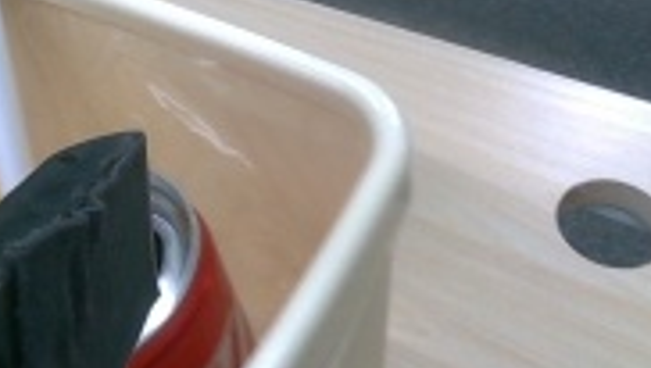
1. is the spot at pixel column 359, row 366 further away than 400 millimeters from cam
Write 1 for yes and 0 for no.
0
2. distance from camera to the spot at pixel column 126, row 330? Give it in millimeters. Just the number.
90
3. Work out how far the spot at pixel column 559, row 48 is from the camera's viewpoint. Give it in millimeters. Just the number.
1372
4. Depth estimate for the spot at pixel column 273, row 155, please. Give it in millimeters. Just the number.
234
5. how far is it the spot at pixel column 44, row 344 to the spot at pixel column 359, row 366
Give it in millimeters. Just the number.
161
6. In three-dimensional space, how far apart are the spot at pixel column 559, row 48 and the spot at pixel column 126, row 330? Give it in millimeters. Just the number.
1383
